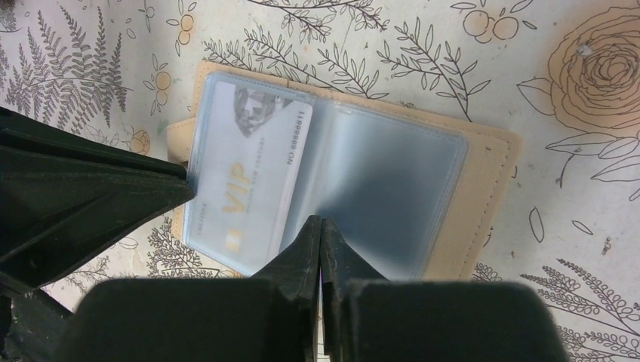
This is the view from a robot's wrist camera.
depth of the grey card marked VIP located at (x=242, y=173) 0.161 metres.
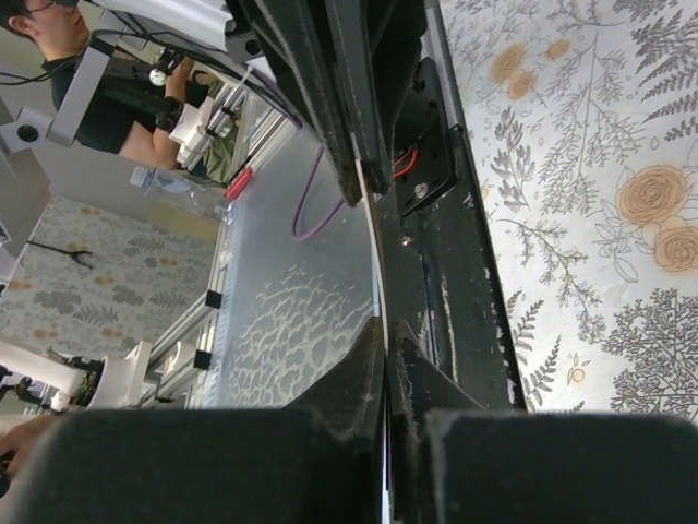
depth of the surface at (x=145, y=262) 2.343 metres.
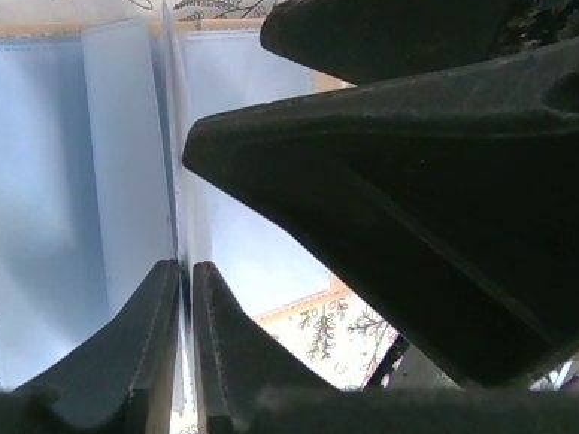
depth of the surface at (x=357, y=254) 0.135 metres.
